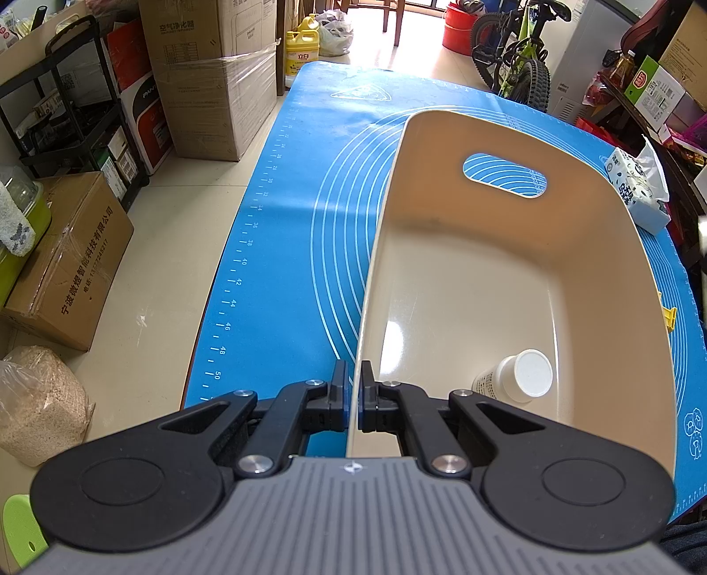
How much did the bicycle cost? Can't tell from the photo.
depth of the white-capped bottle at <522, 376>
Report lengths in cm. Number only. 18.4
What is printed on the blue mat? White curved lines and ruler markings.
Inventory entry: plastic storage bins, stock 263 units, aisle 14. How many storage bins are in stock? 263 units.
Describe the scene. A black gripper reaches over a beige plastic bin with a small white bottle lying inside it. The bin sits on a blue mat covering a table. Around it is a cluttered room with cardboard boxes, a shelf rack and a bicycle in the background.
From where this photo was taken, how far away is the blue mat at <309, 186> (cm)? Number only. 32.0
Give me the range from the camera to the beige bin at <610, 248>. Report lengths in cm. Number only. 21.4
